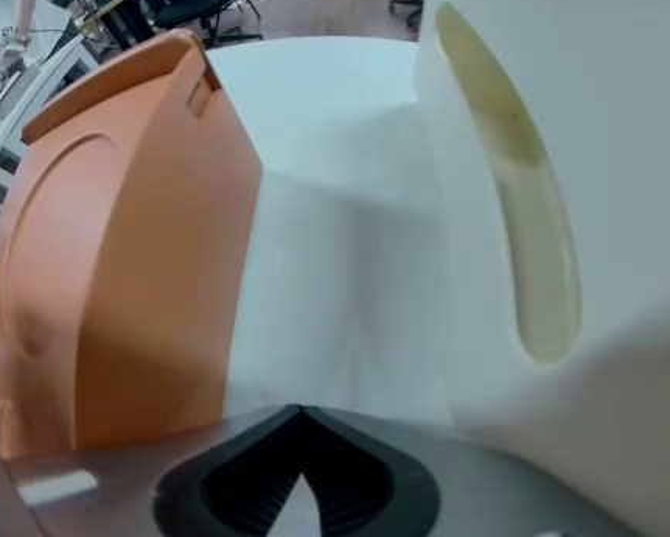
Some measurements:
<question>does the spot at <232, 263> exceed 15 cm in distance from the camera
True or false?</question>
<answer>false</answer>
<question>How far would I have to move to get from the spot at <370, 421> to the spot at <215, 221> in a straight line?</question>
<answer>roughly 12.5 cm</answer>
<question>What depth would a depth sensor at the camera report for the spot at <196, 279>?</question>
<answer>roughly 8.7 cm</answer>
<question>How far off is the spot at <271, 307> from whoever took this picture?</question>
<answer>roughly 11.2 cm</answer>
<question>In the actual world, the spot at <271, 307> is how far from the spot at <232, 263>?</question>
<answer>roughly 3.0 cm</answer>
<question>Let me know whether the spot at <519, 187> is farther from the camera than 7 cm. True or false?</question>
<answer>true</answer>
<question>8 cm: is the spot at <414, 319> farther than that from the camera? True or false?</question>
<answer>true</answer>
